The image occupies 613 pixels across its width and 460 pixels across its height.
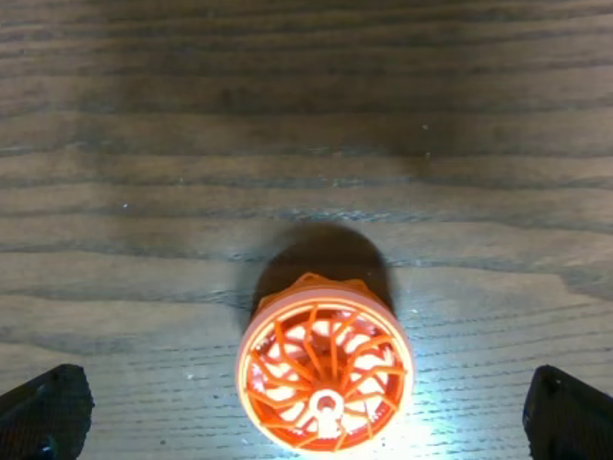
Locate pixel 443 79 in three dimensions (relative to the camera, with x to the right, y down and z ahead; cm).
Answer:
(4.1, -4.4, 13.6)

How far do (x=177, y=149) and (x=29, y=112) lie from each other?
0.05m

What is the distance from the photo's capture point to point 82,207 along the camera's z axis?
0.470 feet

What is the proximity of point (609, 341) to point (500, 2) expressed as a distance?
0.375 feet

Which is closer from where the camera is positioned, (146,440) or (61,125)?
(61,125)

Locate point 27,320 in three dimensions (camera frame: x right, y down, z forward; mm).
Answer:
(-93, 30, 151)

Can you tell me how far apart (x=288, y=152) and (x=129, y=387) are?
9.6 centimetres

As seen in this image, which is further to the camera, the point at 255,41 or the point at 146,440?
the point at 146,440

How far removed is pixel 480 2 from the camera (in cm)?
13.2

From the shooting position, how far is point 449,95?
137mm

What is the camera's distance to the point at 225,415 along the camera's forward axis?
0.16m

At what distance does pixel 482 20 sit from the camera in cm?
13.3

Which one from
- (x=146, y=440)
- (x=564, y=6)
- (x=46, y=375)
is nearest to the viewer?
(x=46, y=375)

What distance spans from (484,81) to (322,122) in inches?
1.96

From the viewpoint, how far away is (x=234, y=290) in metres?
0.15

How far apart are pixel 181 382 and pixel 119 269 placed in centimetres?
4.4

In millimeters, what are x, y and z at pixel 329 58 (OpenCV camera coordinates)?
(7, -50, 135)

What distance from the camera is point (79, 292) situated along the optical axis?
14.9 cm

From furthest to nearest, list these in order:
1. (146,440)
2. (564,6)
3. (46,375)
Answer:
(146,440), (564,6), (46,375)

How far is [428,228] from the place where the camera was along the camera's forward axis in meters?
0.14

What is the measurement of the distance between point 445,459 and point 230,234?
0.11 metres

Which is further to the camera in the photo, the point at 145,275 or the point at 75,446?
the point at 145,275

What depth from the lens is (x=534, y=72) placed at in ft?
0.45
